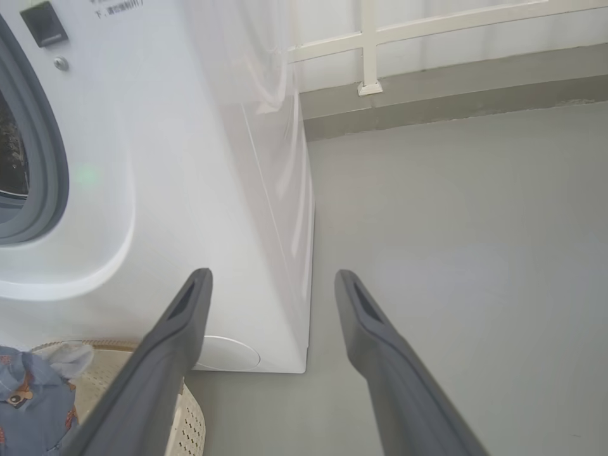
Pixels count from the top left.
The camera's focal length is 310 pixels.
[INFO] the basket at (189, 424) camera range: 34.2 cm
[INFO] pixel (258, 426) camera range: 41.8 cm
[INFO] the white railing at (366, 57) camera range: 105.0 cm
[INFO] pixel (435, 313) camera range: 52.1 cm
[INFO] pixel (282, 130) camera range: 42.2 cm
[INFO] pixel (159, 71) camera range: 18.6 cm
